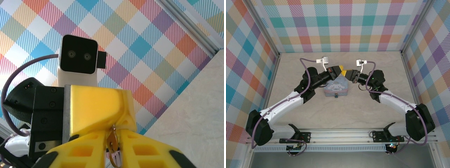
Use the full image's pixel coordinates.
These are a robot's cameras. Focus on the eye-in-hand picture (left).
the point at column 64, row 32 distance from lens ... 663 millimeters
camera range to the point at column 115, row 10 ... 674 millimeters
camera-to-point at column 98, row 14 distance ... 669 millimeters
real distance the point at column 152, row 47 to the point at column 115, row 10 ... 262 millimeters
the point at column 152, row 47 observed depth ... 708 millimeters
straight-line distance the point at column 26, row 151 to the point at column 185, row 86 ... 753 millimeters
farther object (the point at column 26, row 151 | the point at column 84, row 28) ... The point at column 84, row 28
